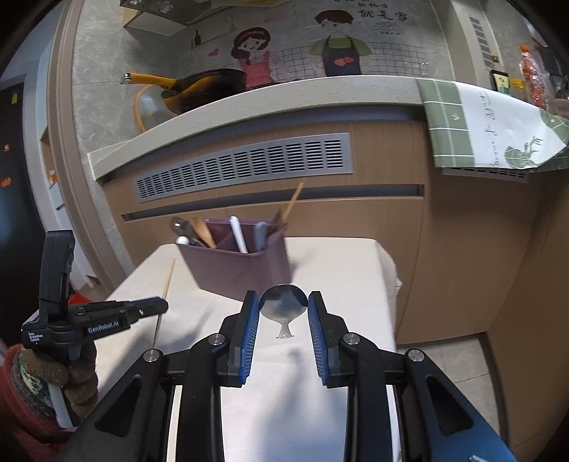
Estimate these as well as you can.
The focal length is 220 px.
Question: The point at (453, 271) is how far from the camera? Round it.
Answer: 0.43 m

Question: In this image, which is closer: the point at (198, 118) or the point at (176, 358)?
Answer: The point at (176, 358)

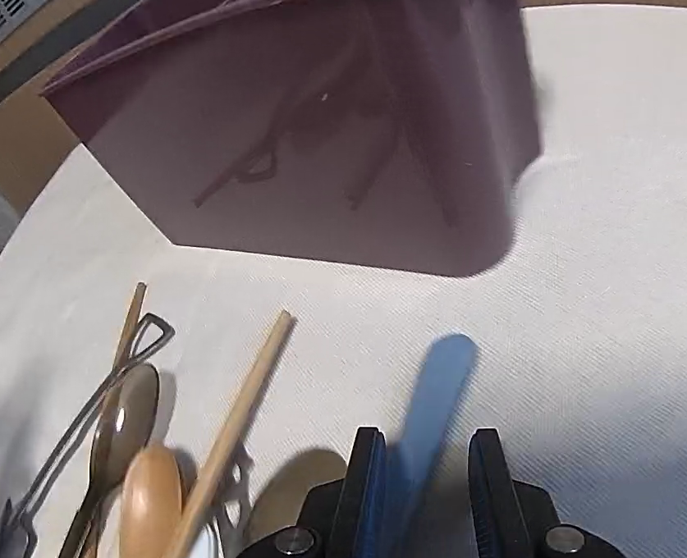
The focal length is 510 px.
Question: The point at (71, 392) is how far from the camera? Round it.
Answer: 0.21 m

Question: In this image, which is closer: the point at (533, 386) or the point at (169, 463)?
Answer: The point at (533, 386)

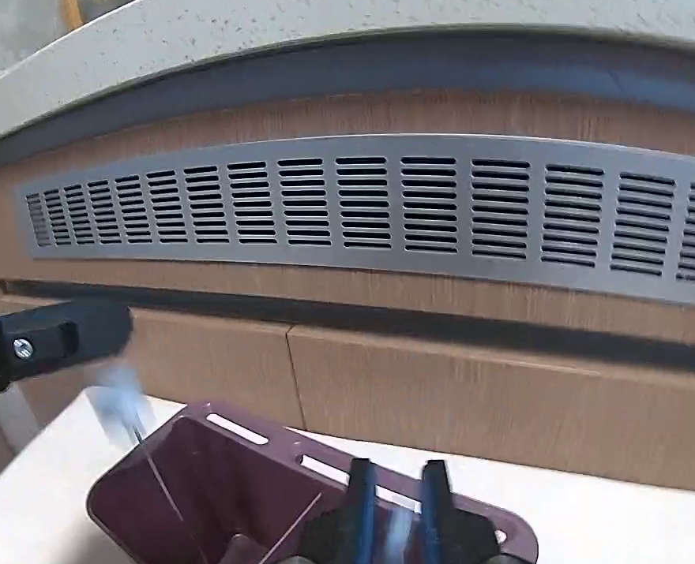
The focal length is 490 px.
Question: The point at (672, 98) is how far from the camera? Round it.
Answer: 0.18 m

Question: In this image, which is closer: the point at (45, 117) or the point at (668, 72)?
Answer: The point at (668, 72)

